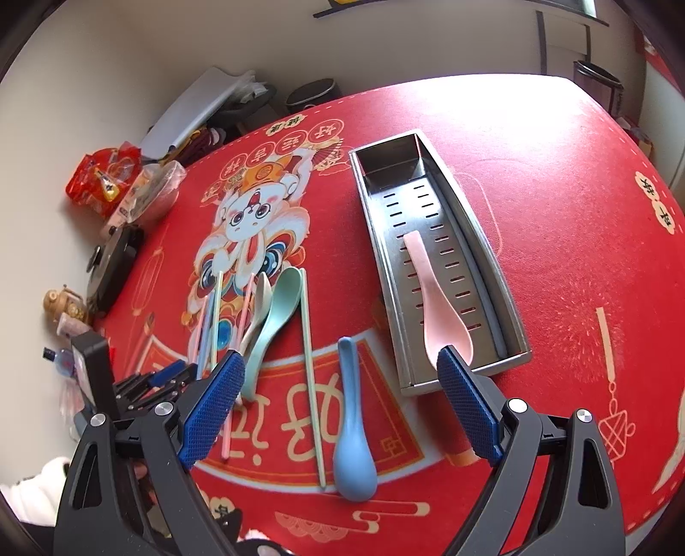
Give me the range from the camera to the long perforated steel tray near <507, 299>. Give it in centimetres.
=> The long perforated steel tray near <507, 299> sits about 16.4 cm away.
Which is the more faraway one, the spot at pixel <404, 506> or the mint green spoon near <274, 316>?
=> The mint green spoon near <274, 316> is the more distant one.
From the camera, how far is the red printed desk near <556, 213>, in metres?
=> It's about 0.207 m away.
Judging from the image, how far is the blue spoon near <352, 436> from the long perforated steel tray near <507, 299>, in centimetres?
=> Somewhere around 15.8 cm.
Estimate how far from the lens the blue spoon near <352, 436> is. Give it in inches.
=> That's 7.4 in.
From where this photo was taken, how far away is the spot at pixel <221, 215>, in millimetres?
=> Close to 423 mm.
